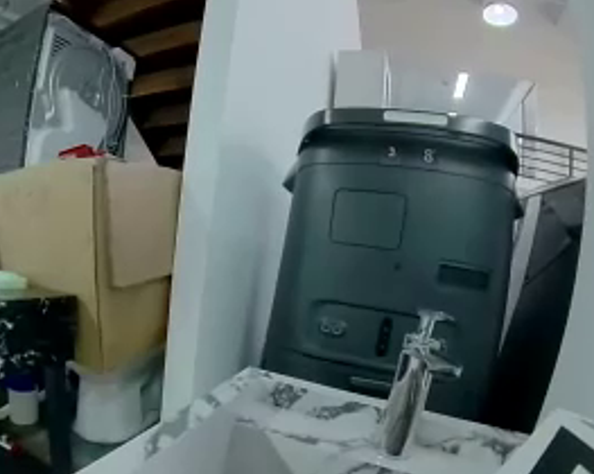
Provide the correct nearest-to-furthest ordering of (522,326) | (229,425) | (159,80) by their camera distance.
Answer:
(229,425) → (522,326) → (159,80)

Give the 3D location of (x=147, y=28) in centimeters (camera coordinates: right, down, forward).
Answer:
(-88.5, -142.0, 204.8)

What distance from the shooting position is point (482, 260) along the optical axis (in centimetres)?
74.6

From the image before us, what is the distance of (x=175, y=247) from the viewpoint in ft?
2.703

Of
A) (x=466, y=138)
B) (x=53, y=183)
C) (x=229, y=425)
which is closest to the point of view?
(x=229, y=425)

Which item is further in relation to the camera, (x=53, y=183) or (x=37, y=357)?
(x=53, y=183)

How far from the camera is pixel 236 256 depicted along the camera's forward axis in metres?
0.928

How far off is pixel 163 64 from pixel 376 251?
2.198 metres

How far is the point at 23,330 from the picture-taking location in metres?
0.499

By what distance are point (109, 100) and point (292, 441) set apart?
1764 millimetres

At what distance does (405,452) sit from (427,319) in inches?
6.47

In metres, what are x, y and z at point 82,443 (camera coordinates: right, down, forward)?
(-0.706, 0.667, 0.841)

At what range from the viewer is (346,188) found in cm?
81.8

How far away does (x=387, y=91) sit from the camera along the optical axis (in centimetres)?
199.1

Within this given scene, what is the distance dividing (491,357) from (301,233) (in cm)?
53.0

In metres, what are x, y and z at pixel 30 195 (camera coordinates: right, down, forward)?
(-0.605, -0.133, 0.664)

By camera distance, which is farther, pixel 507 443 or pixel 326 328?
pixel 326 328

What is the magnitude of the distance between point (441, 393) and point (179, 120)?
2.518 meters

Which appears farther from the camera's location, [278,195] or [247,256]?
[278,195]

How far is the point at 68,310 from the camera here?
61.3 cm

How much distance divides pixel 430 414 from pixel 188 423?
1.096 ft

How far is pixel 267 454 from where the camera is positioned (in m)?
0.364

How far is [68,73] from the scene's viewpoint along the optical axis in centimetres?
129.6
